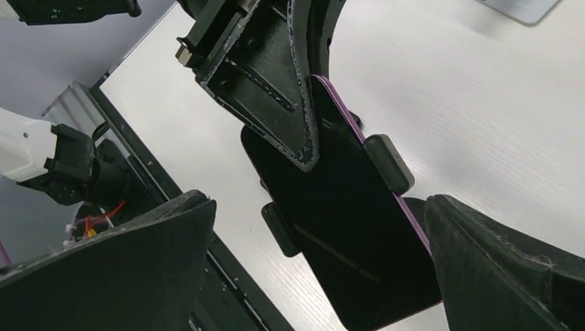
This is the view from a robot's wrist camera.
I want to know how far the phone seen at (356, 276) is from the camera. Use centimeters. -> 22.4 cm
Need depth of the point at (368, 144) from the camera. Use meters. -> 0.213 m
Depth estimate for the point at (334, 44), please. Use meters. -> 0.552 m
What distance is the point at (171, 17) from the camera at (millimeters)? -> 734 mm
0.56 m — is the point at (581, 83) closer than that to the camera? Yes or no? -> yes
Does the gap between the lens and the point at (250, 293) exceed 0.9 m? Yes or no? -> no
